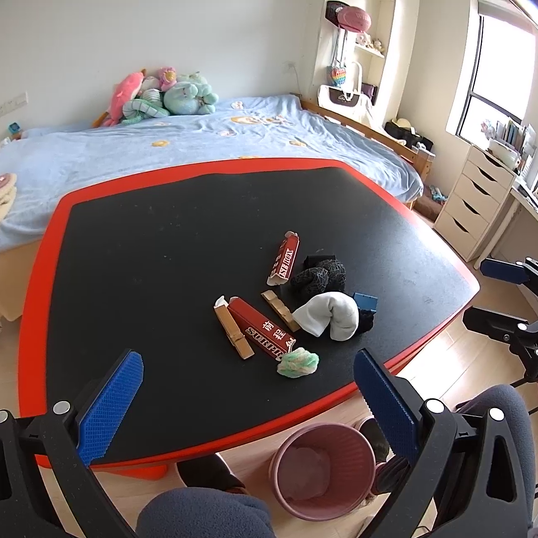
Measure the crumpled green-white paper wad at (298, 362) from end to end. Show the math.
Physical size ≈ 3.0 cm
Endpoints: (292, 378), (305, 349)
Size in the image = √((305 − 292)² + (378 − 349)²) = 32 px
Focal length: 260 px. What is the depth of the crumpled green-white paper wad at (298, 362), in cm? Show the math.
Depth = focal length × physical size / size in the image = 260 × 3.0 / 32 = 24.4 cm
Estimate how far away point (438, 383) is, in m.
0.692
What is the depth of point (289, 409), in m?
0.208
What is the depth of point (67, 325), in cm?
23.7
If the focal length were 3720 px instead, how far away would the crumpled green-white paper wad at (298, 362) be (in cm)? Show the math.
Depth = focal length × physical size / size in the image = 3720 × 3.0 / 32 = 348.8 cm
